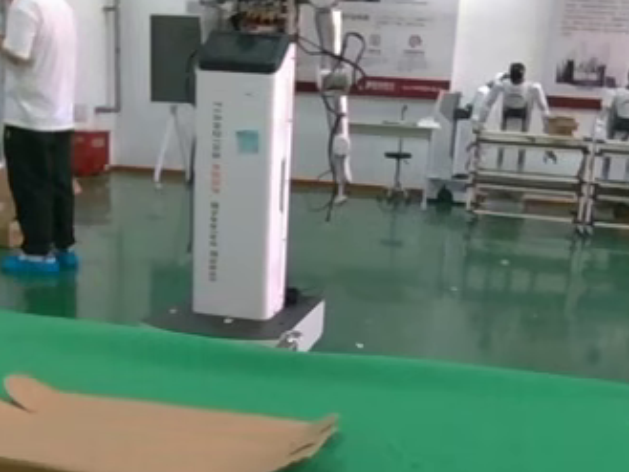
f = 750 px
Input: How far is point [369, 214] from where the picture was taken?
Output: 6.05 m
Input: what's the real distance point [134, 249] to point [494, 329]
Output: 2.41 m
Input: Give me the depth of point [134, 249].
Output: 4.84 m
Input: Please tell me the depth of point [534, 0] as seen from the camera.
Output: 6.29 m
